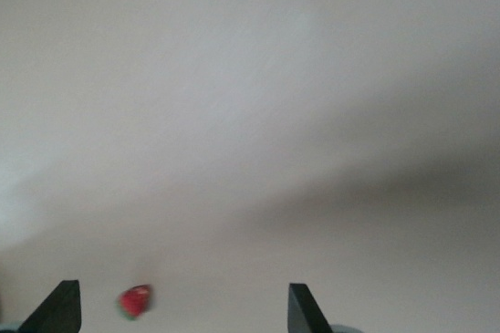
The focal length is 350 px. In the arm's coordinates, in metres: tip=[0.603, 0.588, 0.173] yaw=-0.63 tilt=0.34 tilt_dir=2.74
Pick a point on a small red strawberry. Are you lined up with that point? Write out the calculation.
Small red strawberry: pixel (133, 300)
Going straight down, the gripper lands at: (257, 193)
Gap right in the image ≈ -0.122 m
Gap up in the image ≈ -0.118 m
Image right, in the arm's axes = (cos(yaw), sin(yaw)) = (cos(-0.63), sin(-0.63)) = (0.808, -0.589)
Image up, in the arm's axes = (-sin(yaw), cos(yaw)) = (0.589, 0.808)
Move = gap right * image right + gap up * image up = -0.122 * (0.808, -0.589) + (-0.118) * (0.589, 0.808) = (-0.168, -0.023) m
Target = tip + move = (0.603, 0.588) + (-0.168, -0.023) = (0.435, 0.565) m
Distance to move = sqrt((-0.168)^2 + (-0.023)^2) = 0.170 m
Lined up (within 0.02 m)? 0.170 >= 0.02, so no
